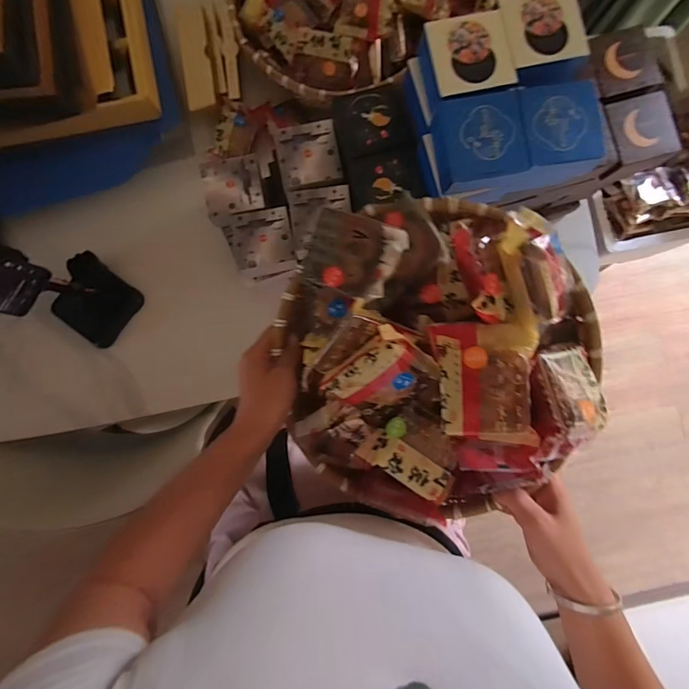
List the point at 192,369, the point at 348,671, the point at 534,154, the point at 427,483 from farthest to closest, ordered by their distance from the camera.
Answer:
1. the point at 192,369
2. the point at 534,154
3. the point at 427,483
4. the point at 348,671

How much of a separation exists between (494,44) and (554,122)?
10.6 centimetres

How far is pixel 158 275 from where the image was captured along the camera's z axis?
2.433ft

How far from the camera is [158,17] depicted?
716mm

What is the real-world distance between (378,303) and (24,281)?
17.88 inches

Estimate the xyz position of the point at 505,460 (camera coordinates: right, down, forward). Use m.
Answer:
(0.151, 0.108, 0.376)

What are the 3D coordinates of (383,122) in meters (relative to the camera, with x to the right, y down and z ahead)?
(0.050, -0.285, 0.515)

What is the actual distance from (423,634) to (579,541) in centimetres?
19.9

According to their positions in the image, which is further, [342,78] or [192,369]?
[192,369]

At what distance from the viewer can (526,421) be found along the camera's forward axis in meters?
0.353

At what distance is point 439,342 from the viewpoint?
14.78 inches

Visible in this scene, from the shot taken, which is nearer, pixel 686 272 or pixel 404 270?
pixel 404 270

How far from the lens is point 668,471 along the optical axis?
4.473 feet

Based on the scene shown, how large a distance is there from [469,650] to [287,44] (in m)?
0.785

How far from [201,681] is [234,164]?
594mm

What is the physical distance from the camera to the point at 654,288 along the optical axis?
55.08 inches

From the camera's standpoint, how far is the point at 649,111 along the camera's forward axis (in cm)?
54.2

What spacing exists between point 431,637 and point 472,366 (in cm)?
20.6

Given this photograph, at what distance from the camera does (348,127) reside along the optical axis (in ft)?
1.701

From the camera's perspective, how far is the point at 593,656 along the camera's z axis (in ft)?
1.193

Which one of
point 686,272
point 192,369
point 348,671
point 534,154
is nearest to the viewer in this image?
point 348,671

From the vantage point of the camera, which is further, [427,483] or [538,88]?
[538,88]

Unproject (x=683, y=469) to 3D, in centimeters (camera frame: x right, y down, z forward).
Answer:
(117.4, 43.1, 139.1)
